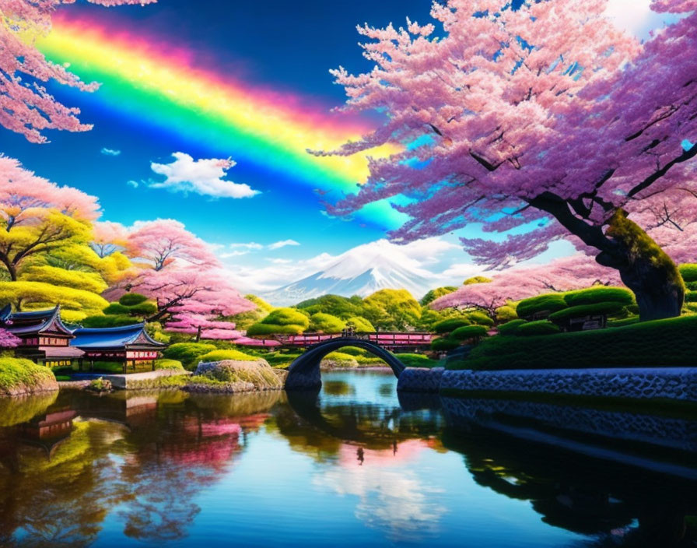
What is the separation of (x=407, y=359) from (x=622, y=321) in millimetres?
17373

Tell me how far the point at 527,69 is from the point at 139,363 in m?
27.9

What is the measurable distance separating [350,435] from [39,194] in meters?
29.3

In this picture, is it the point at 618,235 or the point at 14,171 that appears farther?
the point at 14,171

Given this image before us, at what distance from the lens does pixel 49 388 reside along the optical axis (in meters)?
24.9

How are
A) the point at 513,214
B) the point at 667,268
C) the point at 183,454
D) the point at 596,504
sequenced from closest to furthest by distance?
1. the point at 596,504
2. the point at 183,454
3. the point at 667,268
4. the point at 513,214

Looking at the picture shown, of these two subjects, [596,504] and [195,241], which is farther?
[195,241]

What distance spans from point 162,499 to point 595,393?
1106 centimetres

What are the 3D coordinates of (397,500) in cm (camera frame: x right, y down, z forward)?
(84, 385, 839)

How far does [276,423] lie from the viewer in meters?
16.8

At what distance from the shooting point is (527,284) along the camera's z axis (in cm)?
3384

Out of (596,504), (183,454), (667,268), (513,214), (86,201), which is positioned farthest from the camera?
(86,201)

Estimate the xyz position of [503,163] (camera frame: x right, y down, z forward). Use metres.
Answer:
(4.71, -3.36, 15.00)

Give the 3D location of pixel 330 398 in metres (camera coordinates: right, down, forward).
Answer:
(-0.90, 6.41, 25.39)

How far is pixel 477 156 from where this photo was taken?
15.2 meters

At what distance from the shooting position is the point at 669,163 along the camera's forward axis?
13.4 meters

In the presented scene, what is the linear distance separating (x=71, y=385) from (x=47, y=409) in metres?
9.47

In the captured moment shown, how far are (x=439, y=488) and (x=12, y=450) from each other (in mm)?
10053

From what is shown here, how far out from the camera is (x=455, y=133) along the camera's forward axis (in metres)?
15.3

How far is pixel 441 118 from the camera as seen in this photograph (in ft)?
50.8

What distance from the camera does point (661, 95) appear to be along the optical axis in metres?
11.4

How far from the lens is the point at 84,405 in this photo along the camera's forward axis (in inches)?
812

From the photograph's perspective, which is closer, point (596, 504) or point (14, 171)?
point (596, 504)
